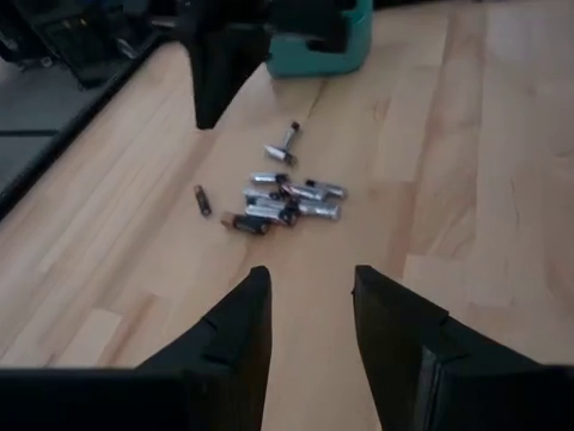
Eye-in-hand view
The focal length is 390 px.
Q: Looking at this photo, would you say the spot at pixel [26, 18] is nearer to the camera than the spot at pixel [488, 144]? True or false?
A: False
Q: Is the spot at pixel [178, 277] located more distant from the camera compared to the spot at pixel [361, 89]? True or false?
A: False
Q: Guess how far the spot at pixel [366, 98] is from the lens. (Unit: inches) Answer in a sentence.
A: That's 17.9 inches.
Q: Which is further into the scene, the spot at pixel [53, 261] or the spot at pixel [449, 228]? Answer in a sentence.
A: I think the spot at pixel [53, 261].
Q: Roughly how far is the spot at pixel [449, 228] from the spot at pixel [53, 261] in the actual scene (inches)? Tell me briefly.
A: Close to 16.1 inches.
